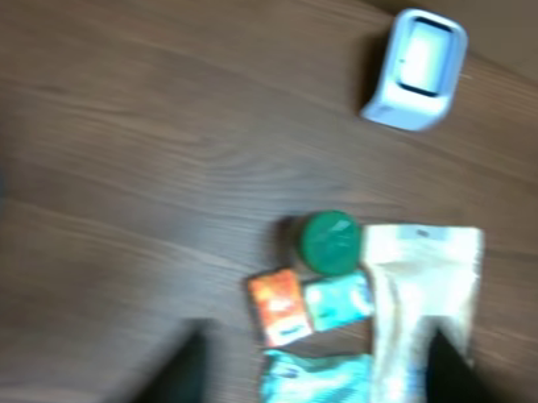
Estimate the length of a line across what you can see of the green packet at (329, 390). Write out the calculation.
Actual size ≈ 11.8 cm
Edge pixels: (262, 387), (368, 393)
Size in pixels = √((368 - 262)² + (393 - 387)²) = 106 px
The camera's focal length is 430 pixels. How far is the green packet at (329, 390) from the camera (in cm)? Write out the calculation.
Distance = focal length · actual size / size in pixels = 430 · 11.8 / 106 = 47.9 cm
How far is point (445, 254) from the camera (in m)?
0.537
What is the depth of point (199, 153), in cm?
48.2
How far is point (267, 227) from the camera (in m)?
0.495
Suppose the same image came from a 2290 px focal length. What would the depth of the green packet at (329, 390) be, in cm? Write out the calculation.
Distance = focal length · actual size / size in pixels = 2290 · 11.8 / 106 = 254.9 cm
